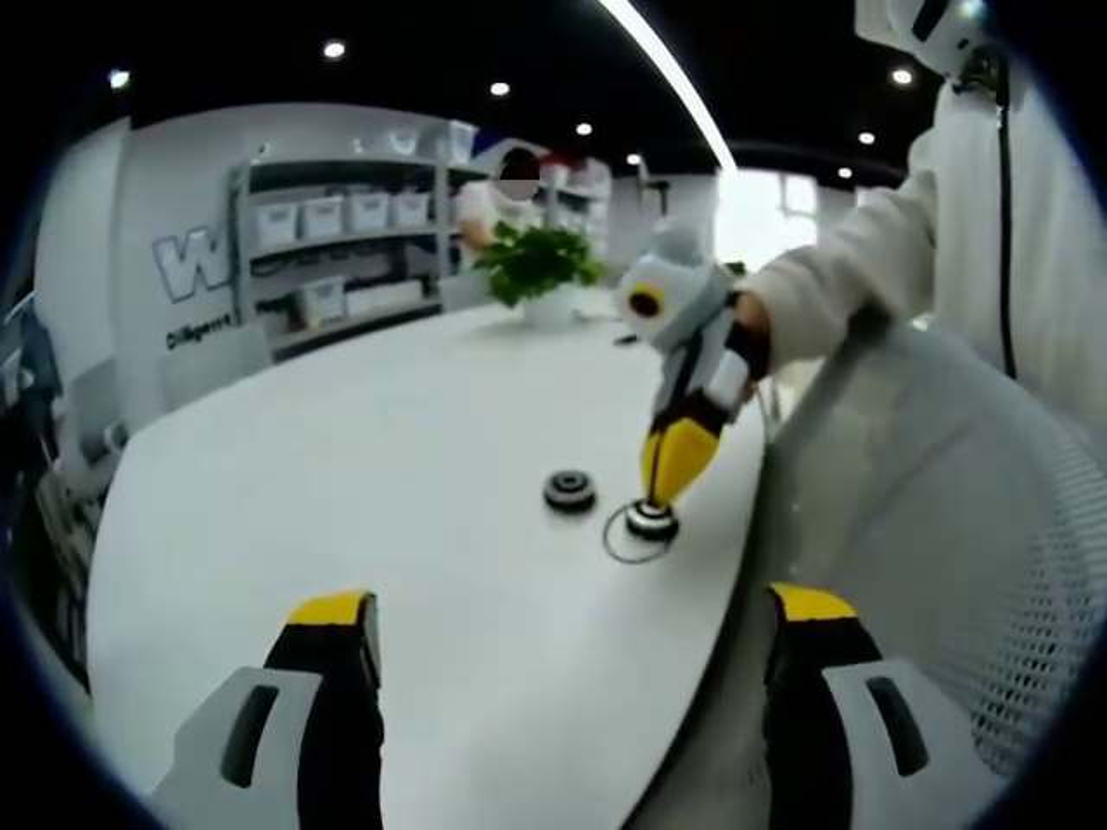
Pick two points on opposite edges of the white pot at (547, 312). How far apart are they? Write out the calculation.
Real size ~ 13.9 cm
Edge pixels: (523, 313), (572, 305)
Size in the image = sqrt((572 - 523)**2 + (313 - 305)**2) = 50 px
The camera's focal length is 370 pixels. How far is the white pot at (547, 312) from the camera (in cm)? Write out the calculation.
Distance from the camera = focal length * real size / size in the image = 370 * 13.9 / 50 = 102.9 cm
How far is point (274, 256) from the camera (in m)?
1.517
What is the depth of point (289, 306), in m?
1.971
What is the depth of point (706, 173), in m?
4.063
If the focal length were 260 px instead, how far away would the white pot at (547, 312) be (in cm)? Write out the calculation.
Distance from the camera = focal length * real size / size in the image = 260 * 13.9 / 50 = 72.3 cm
